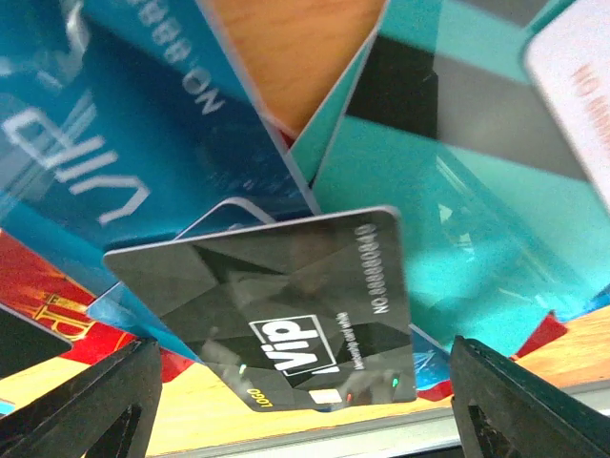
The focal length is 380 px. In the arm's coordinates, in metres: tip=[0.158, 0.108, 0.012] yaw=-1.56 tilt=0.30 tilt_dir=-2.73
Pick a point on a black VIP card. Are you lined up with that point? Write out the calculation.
Black VIP card: at (293, 309)
Where the gripper would land: (303, 350)
Offset right in the picture ≈ -0.002 m
Offset up in the picture ≈ 0.019 m
Picture right, in the arm's axes = (cos(yaw), sin(yaw)) = (cos(-1.56), sin(-1.56)) = (0.011, -1.000)
Picture up, in the arm's axes = (-sin(yaw), cos(yaw)) = (1.000, 0.011)
Move = offset right × picture right + offset up × picture up = -0.002 × (0.011, -1.000) + 0.019 × (1.000, 0.011) = (0.019, 0.002) m
New position = tip + move = (0.158, 0.108) + (0.019, 0.002) = (0.177, 0.110) m
Length of the move = √(0.019² + 0.002²) = 0.019 m
Lined up (within 0.02 m)? 0.019 < 0.02, so yes
